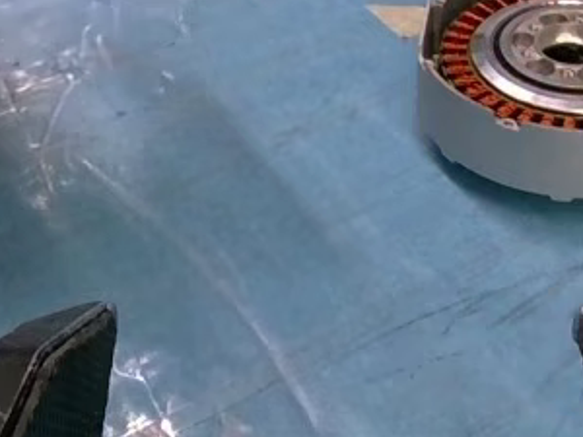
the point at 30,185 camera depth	25 cm
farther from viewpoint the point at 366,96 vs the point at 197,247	the point at 366,96
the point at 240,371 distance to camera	19 cm
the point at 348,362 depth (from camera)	19 cm
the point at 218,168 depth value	25 cm
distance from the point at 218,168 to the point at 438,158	7 cm
